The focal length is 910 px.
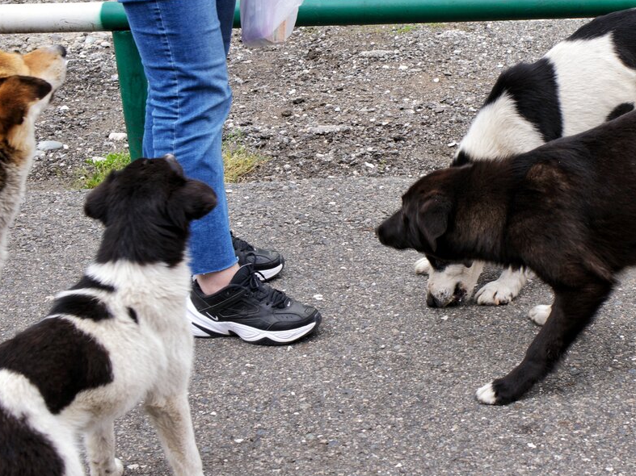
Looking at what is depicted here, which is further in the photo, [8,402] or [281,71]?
[281,71]

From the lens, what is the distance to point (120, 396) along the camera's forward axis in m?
2.72

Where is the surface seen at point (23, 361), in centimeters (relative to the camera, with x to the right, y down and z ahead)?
(-81, 34, 259)

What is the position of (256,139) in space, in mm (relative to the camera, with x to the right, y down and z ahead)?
(-423, -686, 6321)

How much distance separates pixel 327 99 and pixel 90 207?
4082 mm

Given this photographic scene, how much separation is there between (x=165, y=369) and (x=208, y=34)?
1.37 metres

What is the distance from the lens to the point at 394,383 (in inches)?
142

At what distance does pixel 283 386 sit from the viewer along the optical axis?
3.64m

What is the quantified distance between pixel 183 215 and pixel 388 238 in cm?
127

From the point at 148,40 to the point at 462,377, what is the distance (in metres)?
1.81

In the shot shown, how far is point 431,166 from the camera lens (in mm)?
5739

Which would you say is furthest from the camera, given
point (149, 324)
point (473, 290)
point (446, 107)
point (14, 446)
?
point (446, 107)

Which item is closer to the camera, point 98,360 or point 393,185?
point 98,360

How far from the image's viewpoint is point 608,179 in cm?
350

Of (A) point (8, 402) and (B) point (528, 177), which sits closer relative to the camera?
(A) point (8, 402)

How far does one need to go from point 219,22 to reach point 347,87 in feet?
11.0

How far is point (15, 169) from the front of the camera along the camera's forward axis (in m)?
3.35

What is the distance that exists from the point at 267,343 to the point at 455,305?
92 cm

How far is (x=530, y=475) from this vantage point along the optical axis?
9.90 feet

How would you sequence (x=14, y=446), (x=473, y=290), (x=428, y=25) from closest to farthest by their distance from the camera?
1. (x=14, y=446)
2. (x=473, y=290)
3. (x=428, y=25)

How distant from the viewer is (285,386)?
11.9 ft

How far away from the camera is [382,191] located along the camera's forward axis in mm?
5254

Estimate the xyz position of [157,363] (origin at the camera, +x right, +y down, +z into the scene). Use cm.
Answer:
(-49, 38, 282)
